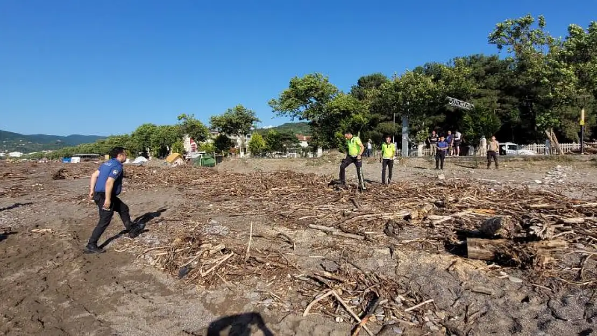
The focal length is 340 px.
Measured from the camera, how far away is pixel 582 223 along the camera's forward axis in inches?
219

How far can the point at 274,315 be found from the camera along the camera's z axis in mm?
3633

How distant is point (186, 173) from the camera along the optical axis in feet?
61.0

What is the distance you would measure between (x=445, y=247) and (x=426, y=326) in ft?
6.90

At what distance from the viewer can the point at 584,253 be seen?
4.60 m

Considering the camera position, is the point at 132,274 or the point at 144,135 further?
the point at 144,135

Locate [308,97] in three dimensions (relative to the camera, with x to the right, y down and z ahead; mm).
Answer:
(1290, -8732, 42156)

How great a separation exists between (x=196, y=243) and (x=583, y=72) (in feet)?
91.1

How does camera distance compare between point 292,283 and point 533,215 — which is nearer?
point 292,283

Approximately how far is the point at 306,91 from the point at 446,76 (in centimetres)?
1563

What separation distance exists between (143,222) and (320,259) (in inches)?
184

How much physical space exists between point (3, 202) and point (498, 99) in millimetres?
39621

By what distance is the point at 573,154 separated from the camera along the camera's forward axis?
2030 cm

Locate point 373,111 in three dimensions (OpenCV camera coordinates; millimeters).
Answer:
(9296, -6997, 42469)

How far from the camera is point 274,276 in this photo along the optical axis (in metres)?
4.45

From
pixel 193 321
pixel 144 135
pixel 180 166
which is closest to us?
pixel 193 321

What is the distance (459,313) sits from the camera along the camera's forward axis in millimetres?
3559

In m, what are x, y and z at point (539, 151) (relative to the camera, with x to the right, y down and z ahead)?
(19.31, -1.33, 27.44)

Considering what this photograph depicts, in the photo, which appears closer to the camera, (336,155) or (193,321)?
(193,321)

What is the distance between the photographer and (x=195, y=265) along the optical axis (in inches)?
193

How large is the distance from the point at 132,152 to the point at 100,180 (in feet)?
264

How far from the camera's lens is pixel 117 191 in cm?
616

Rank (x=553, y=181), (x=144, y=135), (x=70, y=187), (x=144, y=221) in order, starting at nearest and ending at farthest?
(x=144, y=221), (x=553, y=181), (x=70, y=187), (x=144, y=135)
